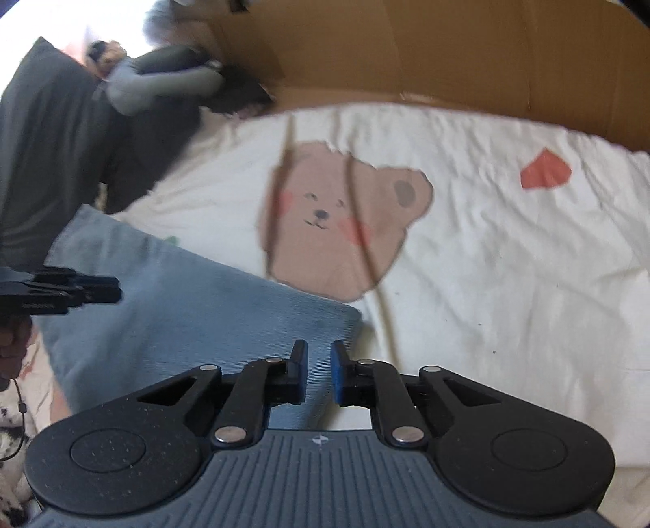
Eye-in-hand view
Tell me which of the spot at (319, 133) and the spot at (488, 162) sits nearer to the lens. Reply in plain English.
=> Comparing the spot at (319, 133) with the spot at (488, 162), the nearer to the camera is the spot at (488, 162).
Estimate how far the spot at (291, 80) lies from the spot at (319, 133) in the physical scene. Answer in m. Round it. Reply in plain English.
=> The vector from the spot at (319, 133) to the spot at (291, 80) has a length of 0.31 m.
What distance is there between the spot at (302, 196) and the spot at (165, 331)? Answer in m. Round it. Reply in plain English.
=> The actual distance between the spot at (302, 196) and the spot at (165, 331) is close to 0.21 m.
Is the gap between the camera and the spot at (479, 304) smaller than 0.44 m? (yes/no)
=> Yes
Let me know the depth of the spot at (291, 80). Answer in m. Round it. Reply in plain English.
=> In camera coordinates, the spot at (291, 80) has a depth of 0.58 m.
